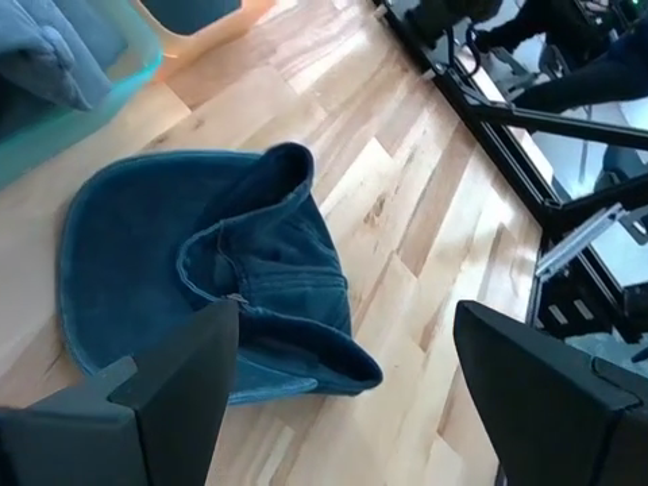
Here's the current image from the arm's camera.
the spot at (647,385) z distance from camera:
7 cm
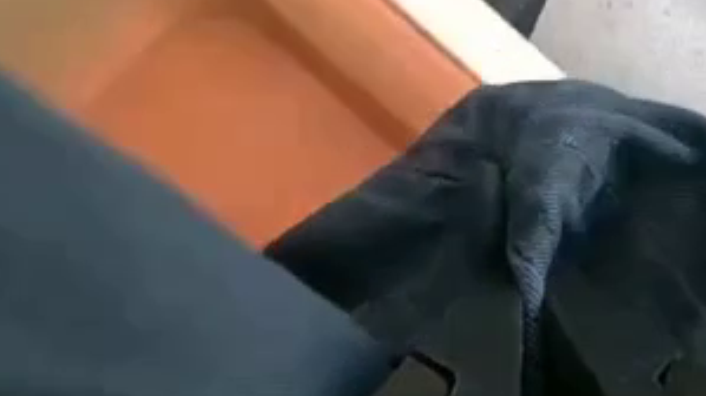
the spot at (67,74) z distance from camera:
21 cm
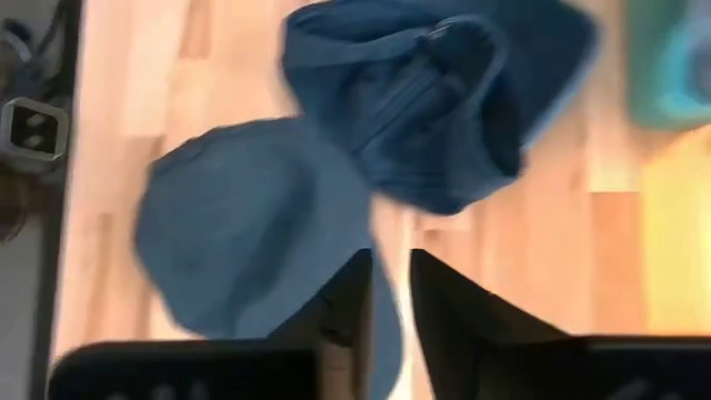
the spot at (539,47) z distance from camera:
27 cm
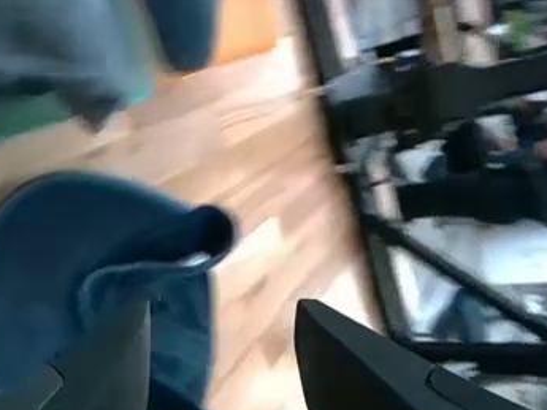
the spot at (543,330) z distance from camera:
71 cm
